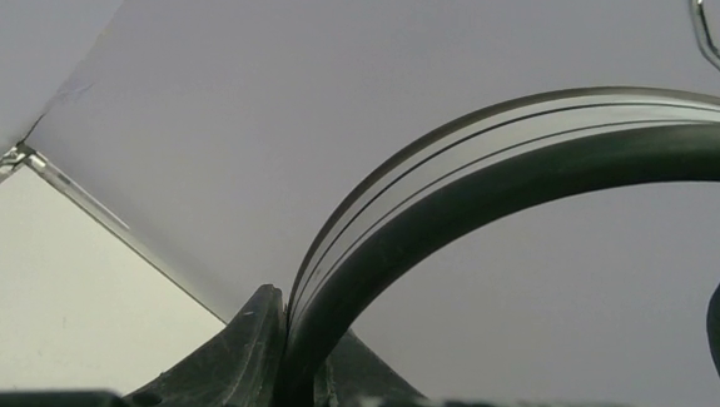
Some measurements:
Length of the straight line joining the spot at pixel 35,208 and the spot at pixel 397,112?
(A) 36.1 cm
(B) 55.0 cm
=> B
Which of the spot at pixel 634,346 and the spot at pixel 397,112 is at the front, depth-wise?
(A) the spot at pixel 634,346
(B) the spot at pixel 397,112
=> B
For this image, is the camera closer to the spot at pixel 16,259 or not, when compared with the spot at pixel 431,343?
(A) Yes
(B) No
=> A
